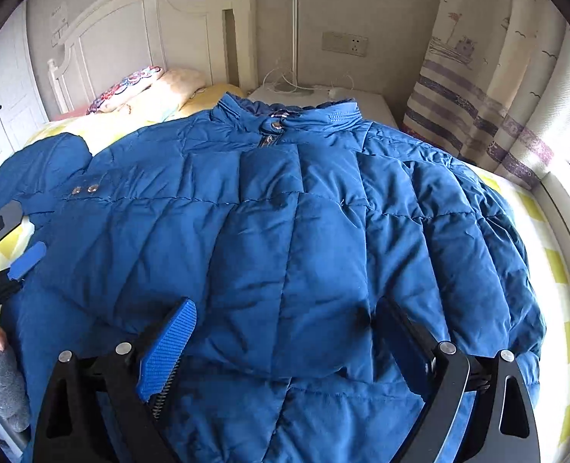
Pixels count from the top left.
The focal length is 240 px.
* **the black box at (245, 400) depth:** Not in view.
* **Euclidean the point at (395, 84)–the large blue quilted jacket at (285, 220):** 93.6 centimetres.
* **the point at (458, 177) depth:** 17.2 centimetres.
